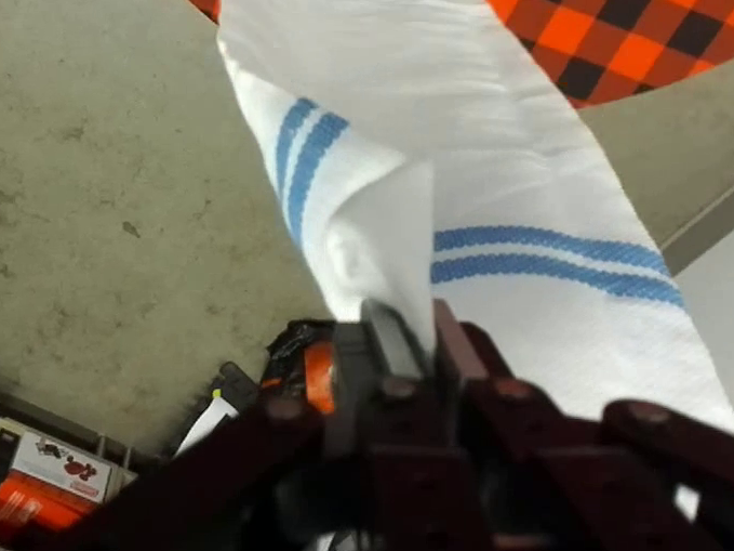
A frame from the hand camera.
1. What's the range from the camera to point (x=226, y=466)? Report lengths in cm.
Estimated at 10.7 cm.
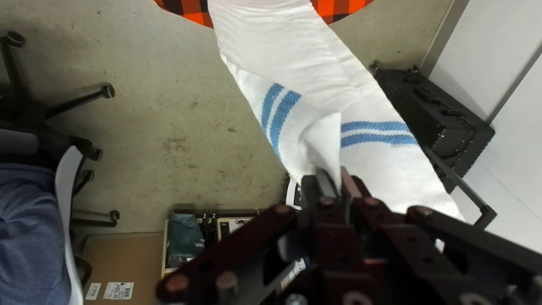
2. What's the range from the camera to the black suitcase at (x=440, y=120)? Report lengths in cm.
Estimated at 134.1 cm.
